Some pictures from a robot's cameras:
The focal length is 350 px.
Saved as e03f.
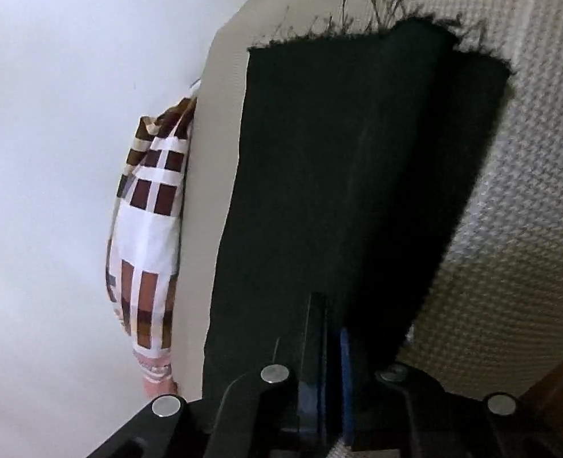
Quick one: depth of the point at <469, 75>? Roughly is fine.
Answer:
8 centimetres
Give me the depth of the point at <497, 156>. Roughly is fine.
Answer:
7 centimetres
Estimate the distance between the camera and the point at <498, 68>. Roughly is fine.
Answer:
7 centimetres
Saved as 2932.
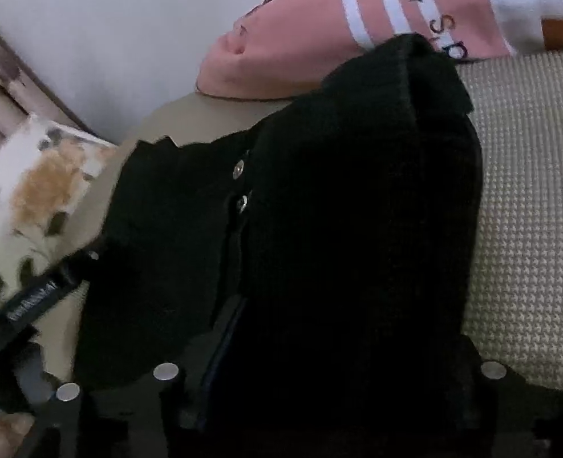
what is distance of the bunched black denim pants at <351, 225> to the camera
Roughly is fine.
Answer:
9 centimetres
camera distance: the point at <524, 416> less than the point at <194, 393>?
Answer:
yes
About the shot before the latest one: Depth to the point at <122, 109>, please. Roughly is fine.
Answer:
58 centimetres
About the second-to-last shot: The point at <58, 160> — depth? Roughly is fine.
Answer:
56 centimetres
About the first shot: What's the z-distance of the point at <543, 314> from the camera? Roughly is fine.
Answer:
8 centimetres
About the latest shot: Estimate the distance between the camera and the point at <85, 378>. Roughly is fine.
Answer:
19 centimetres
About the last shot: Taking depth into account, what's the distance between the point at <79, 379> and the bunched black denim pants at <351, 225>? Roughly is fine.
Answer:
21 centimetres
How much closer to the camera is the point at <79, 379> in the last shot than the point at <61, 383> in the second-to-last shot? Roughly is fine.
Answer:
54 centimetres
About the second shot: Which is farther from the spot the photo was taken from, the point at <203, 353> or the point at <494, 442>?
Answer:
the point at <203, 353>
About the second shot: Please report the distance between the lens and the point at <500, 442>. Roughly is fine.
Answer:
4 centimetres
